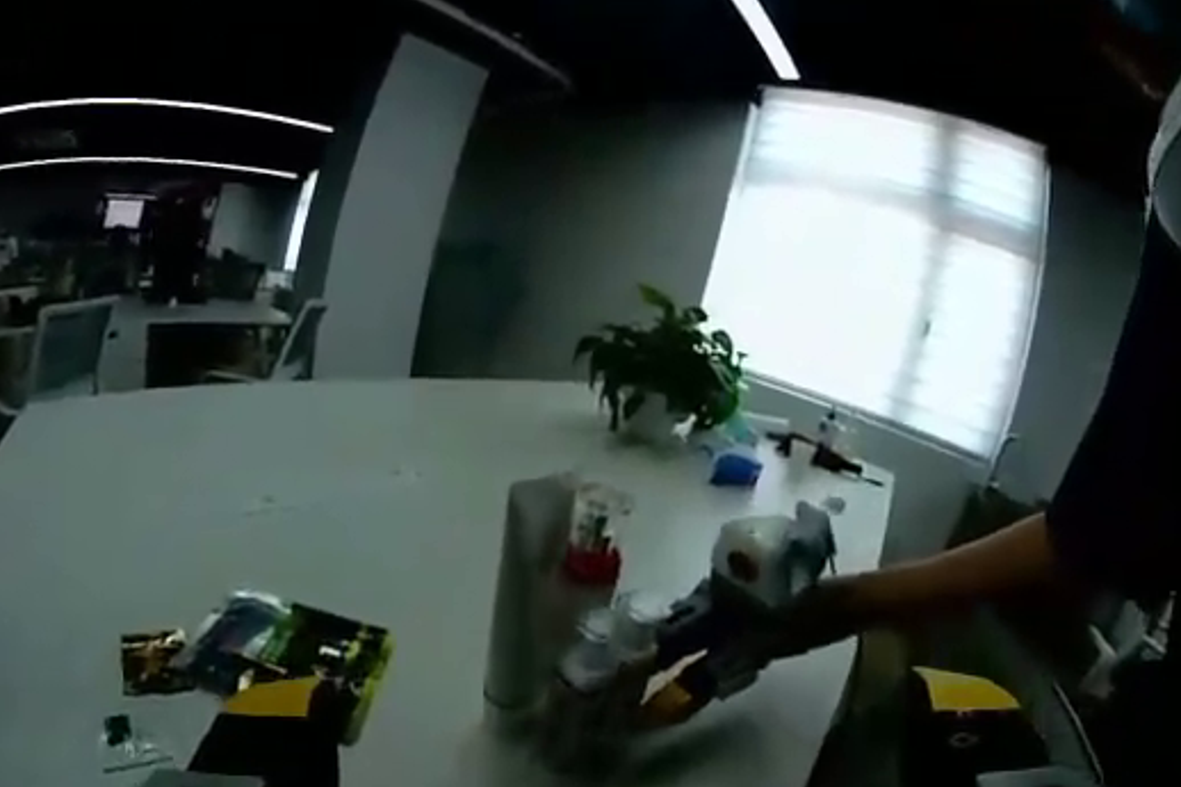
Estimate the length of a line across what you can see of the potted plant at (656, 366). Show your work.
Physical size ≈ 32.8 cm
Endpoints: (619, 324), (710, 426)
Size in the image = √((710 − 619)² + (426 − 324)²) = 137 px
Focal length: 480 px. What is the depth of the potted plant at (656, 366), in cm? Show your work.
Depth = focal length × physical size / size in the image = 480 × 32.8 / 137 = 114.9 cm
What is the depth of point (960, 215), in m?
1.766
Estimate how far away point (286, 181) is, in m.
3.829
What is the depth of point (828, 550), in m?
0.308
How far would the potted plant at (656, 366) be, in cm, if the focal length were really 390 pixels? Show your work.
Depth = focal length × physical size / size in the image = 390 × 32.8 / 137 = 93.4 cm
